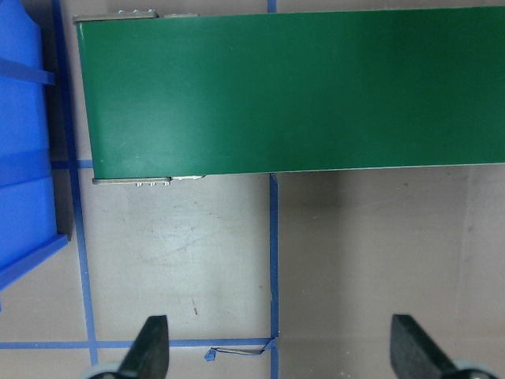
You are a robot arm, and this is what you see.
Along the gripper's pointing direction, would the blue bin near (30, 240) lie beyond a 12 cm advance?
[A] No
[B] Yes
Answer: B
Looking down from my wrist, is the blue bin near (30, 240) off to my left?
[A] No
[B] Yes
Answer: B
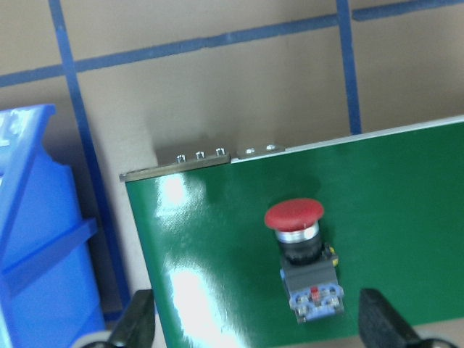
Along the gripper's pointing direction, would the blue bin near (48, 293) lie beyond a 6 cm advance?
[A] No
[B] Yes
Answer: B
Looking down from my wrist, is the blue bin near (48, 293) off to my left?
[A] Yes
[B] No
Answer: A
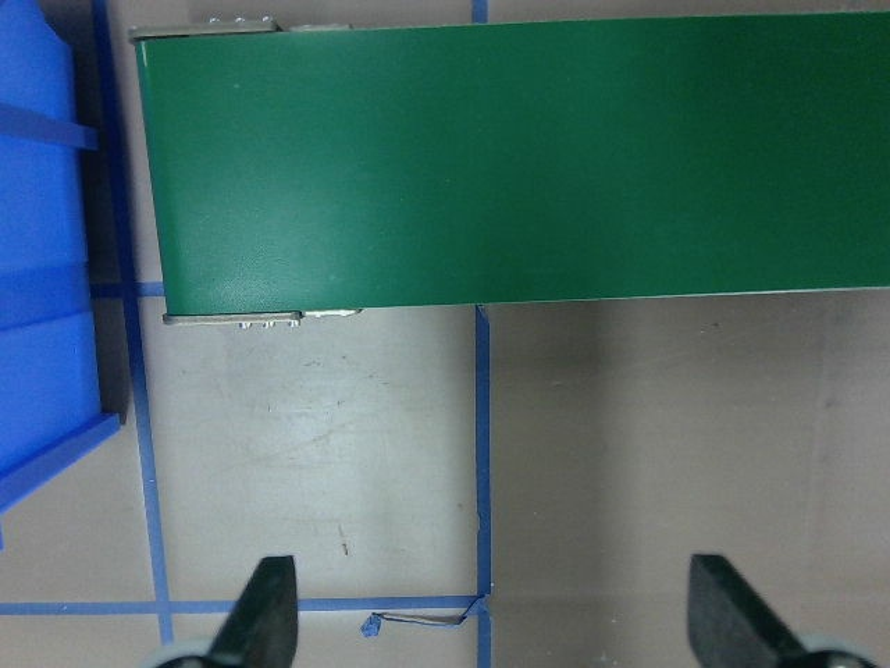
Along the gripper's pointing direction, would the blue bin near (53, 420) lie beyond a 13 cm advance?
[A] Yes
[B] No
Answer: A
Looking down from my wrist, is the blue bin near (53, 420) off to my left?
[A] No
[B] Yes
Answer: B
